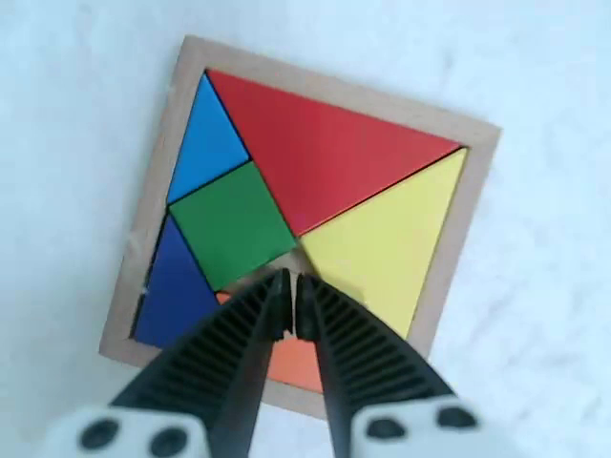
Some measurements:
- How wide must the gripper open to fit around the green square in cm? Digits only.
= 3.5
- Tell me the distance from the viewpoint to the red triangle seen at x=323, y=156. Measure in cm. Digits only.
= 15.6
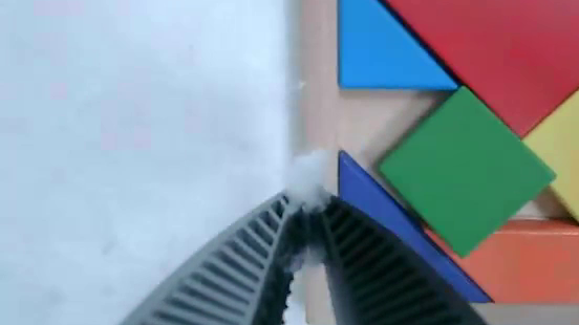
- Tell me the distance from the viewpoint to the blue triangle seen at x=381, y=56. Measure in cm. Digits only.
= 13.6
